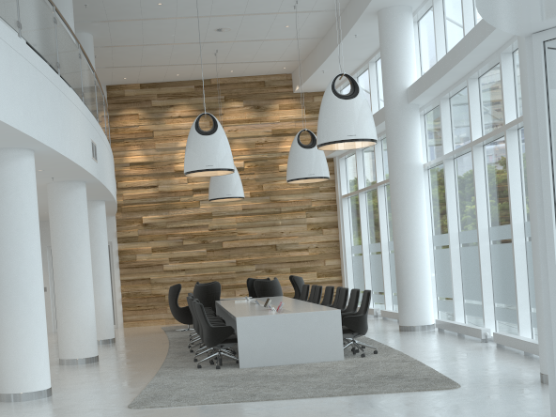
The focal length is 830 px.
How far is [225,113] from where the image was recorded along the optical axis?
2331 centimetres

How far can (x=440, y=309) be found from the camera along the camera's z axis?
16.6m

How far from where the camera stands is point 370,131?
39.3 ft

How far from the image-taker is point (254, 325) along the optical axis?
38.4ft

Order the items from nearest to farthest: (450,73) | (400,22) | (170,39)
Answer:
(450,73) < (400,22) < (170,39)

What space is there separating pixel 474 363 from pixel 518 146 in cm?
334

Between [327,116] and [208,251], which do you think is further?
[208,251]

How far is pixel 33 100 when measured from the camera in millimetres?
9668

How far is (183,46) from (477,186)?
8.86 m

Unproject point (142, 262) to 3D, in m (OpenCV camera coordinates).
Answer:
(-3.74, 1.49, 22.77)

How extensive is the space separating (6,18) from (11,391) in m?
4.37

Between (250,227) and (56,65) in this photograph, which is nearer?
(56,65)

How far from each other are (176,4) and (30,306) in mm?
8510

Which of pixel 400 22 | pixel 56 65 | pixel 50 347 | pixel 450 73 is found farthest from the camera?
pixel 50 347

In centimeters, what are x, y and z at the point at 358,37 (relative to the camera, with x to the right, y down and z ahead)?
(169, -362, 1819)

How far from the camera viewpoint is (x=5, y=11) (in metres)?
9.04

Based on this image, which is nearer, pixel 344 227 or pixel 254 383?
pixel 254 383

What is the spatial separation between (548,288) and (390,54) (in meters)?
10.1

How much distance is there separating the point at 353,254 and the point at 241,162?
399 cm

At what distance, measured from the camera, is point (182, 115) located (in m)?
23.2

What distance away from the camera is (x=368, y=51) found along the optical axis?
19.5m

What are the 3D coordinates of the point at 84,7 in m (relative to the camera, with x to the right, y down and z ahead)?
(-3.77, -3.90, 16.41)

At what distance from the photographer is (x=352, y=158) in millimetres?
22516
